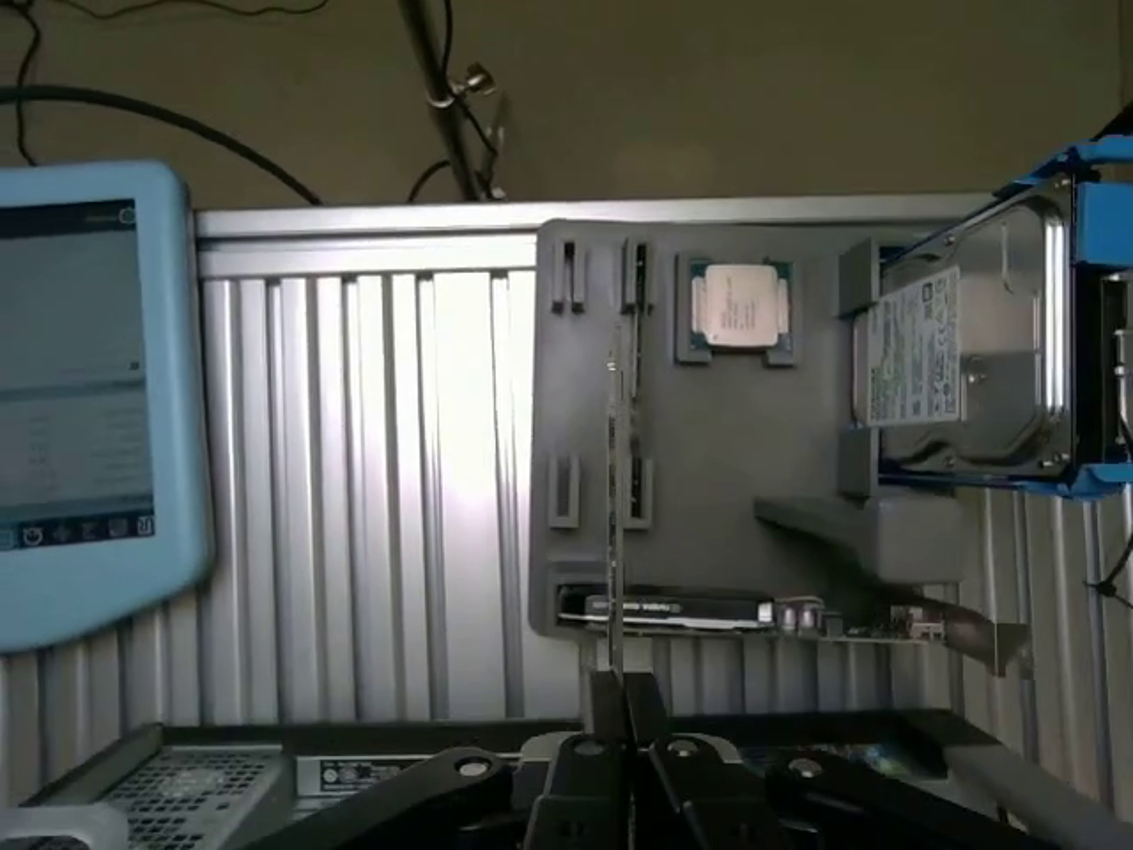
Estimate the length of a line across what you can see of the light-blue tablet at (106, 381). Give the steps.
Real size ~ 22.0 cm
Endpoints: (106, 163), (106, 625)
Size in the image = 625 - 163 = 462 px
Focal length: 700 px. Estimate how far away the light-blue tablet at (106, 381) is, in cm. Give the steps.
Depth = focal length * real size / size in the image = 700 * 22.0 / 462 = 33.3 cm
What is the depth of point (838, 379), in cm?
36.9
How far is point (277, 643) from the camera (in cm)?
35.9
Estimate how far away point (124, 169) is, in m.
0.332
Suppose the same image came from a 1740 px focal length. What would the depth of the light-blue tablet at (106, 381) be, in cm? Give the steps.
Depth = focal length * real size / size in the image = 1740 * 22.0 / 462 = 82.9 cm
